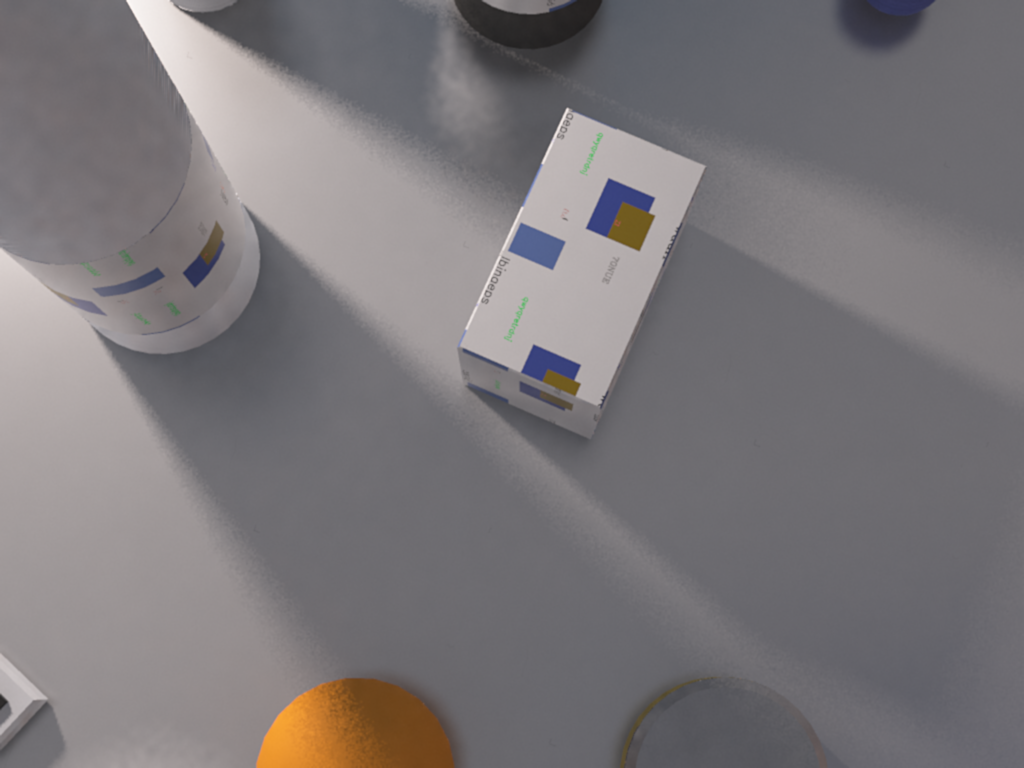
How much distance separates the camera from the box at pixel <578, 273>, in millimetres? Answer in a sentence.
Seen from the camera, the box at pixel <578, 273> lies at a depth of 630 mm.
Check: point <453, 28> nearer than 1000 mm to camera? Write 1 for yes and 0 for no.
1
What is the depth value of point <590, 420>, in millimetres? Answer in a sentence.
Point <590, 420> appears at a camera distance of 653 mm.
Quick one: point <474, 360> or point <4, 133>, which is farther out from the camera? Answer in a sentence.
As for point <4, 133> and point <474, 360>, the farther away is point <474, 360>.
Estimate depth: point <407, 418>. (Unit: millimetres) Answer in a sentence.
Point <407, 418> has a depth from the camera of 700 mm.
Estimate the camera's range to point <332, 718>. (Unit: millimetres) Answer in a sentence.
Measured from the camera, point <332, 718> is 609 mm away.
